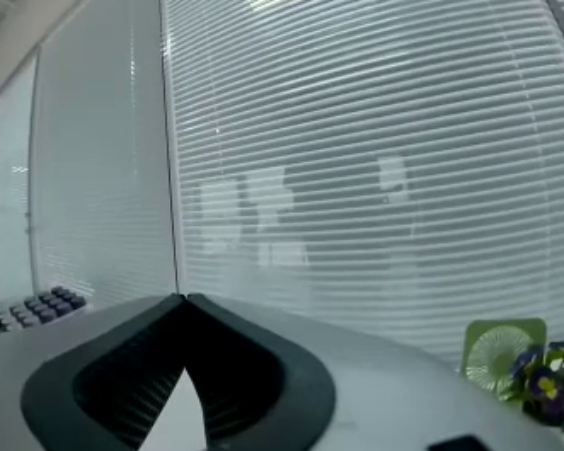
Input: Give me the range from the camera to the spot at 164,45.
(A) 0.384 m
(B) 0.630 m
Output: B
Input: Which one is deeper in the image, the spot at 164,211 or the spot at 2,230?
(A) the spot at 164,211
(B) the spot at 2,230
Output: B
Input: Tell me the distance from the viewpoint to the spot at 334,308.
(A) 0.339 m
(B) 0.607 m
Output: B
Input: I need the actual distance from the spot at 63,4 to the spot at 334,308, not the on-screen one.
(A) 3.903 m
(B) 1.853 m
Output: B
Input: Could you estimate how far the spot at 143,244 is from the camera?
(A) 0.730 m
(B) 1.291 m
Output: A
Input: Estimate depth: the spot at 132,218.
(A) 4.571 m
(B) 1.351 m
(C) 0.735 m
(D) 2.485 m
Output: C
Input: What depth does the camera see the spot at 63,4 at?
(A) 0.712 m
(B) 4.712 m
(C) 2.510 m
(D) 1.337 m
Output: A
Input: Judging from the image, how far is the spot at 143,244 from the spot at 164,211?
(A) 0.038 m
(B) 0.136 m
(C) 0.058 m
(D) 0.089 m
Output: B
